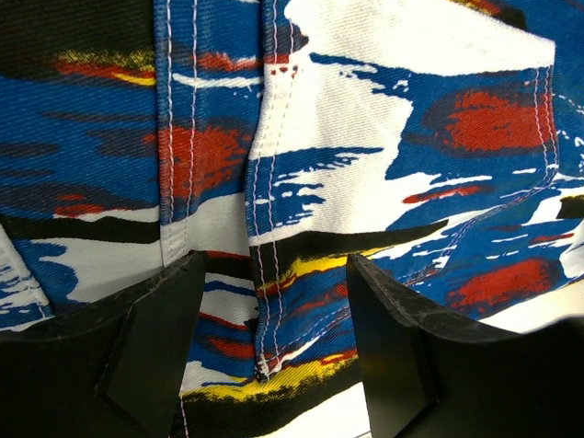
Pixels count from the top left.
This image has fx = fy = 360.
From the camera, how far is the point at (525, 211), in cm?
24.1 cm
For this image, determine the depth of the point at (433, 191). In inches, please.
6.9 in
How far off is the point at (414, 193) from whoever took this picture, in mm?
170 mm
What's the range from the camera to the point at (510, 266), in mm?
268 mm
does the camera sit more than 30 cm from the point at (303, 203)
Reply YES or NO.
NO
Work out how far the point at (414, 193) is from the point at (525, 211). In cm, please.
12.2 cm
